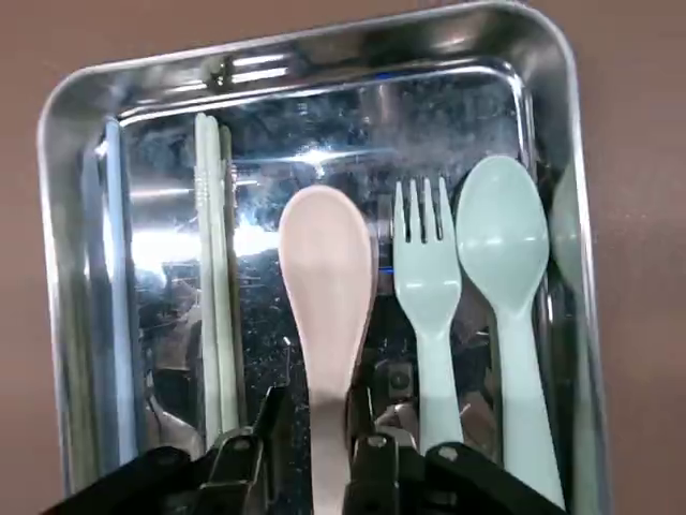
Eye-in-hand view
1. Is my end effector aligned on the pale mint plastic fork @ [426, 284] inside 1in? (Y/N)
N
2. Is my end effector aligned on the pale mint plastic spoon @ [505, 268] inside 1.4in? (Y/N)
N
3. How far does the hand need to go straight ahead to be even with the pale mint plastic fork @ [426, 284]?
0.007m
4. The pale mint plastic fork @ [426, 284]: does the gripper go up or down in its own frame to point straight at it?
up
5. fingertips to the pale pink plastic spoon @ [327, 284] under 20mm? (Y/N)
N
